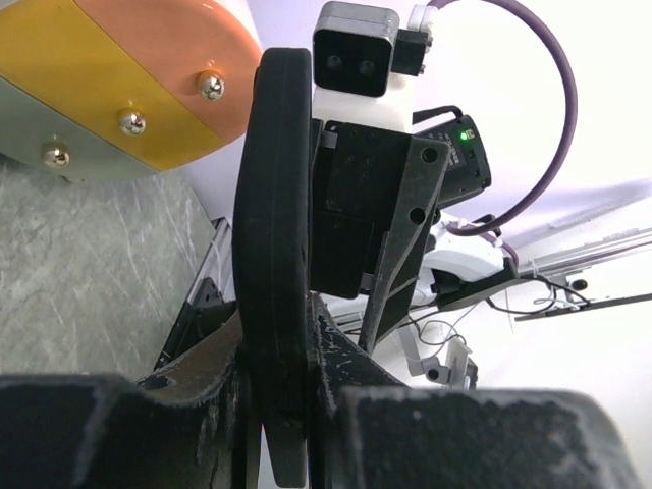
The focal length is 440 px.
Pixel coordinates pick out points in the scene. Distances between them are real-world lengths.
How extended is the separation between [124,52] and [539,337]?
1.067 m

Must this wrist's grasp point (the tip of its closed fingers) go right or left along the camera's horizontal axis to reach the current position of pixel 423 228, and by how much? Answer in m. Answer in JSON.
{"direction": "right", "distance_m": 0.063}

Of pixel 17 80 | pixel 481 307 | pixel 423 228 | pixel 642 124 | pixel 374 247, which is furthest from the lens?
pixel 481 307

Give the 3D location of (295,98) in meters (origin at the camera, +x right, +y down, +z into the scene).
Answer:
(-0.006, -0.030, 0.089)

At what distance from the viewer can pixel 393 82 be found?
0.806 ft

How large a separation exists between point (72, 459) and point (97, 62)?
33.6 centimetres

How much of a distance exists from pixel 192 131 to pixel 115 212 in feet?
0.614

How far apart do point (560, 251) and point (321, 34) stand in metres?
0.853

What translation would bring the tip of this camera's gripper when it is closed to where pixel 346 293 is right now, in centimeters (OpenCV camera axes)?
(2.5, 1.1, 11.5)

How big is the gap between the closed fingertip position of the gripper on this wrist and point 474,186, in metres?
0.219

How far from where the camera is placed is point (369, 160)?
0.240 m

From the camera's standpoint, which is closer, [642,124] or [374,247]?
[374,247]

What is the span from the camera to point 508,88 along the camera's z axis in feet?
2.462

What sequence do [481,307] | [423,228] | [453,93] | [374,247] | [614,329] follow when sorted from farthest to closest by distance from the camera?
[614,329], [481,307], [453,93], [374,247], [423,228]

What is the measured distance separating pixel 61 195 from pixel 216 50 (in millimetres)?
244

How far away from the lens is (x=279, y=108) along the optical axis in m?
0.088

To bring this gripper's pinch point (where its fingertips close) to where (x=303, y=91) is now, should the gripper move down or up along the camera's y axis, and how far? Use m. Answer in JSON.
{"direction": "up", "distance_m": 0.050}

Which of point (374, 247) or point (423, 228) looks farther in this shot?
point (374, 247)

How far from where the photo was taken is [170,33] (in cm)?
29.7

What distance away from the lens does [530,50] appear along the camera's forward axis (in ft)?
2.349

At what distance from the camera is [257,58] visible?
1.141 ft

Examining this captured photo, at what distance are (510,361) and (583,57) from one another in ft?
2.308

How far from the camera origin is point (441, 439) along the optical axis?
0.032 meters

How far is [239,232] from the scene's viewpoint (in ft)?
0.258

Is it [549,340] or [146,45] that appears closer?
[146,45]

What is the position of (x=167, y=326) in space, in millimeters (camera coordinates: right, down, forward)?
(-205, 106, 558)

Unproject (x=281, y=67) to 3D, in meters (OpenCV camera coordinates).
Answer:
(-0.009, -0.037, 0.091)
